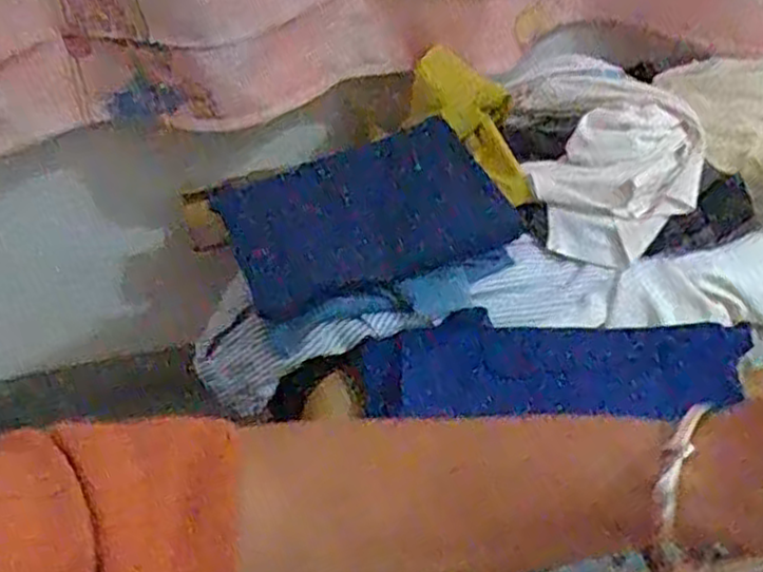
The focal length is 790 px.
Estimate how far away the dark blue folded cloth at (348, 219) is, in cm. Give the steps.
Edges: (235, 260), (487, 176)
True size ≈ 23.3 cm
Size in pixels = √((487 − 235)² + (260 − 176)²) = 266 px
Distance = focal length × true size ÷ size in pixels = 790 × 23.3 ÷ 266 = 69.2 cm
